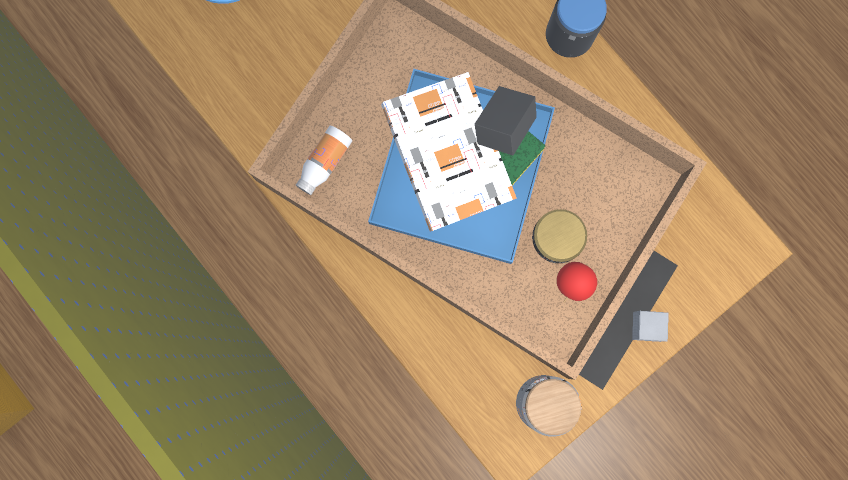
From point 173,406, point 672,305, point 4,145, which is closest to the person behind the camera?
point 173,406

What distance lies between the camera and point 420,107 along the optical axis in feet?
4.435

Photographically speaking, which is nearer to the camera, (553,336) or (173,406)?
(173,406)

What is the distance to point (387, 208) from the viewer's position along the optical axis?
1.425 meters

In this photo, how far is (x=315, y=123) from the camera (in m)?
1.446

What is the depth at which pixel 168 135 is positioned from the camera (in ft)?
7.422

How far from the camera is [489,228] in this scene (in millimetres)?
1421

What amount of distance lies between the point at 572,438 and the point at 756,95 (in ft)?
4.276

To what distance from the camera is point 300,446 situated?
165.6 cm

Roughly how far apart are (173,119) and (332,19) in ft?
3.083

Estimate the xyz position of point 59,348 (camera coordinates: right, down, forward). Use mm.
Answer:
(-917, 273, 2189)

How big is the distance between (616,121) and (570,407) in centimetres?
46.0

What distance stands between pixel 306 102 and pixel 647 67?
121.7 cm

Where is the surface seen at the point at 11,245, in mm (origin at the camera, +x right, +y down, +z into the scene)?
(-476, 6, 1003)

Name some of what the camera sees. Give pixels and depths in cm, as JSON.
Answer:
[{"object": "can", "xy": [559, 236], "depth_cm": 138.8}, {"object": "bottle", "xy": [323, 159], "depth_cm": 139.3}]

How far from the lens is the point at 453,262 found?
4.648 feet

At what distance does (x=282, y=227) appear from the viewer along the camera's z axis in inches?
87.87
